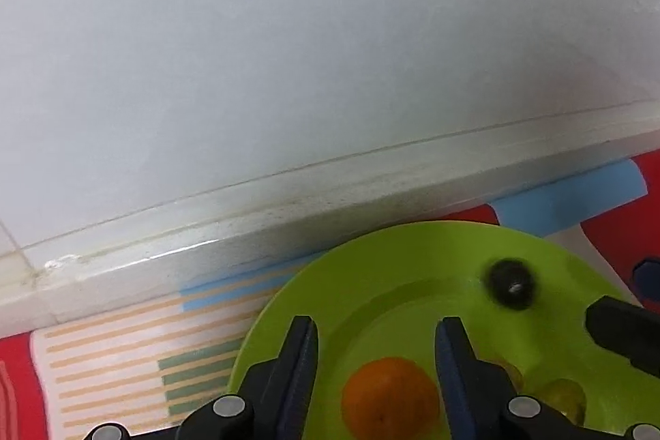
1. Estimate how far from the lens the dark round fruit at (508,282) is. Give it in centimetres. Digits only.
22
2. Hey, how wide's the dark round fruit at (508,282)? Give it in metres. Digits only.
0.03
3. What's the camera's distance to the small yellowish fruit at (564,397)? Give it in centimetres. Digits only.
16
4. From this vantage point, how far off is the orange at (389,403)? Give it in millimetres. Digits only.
150
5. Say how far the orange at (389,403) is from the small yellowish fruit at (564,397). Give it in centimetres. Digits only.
8
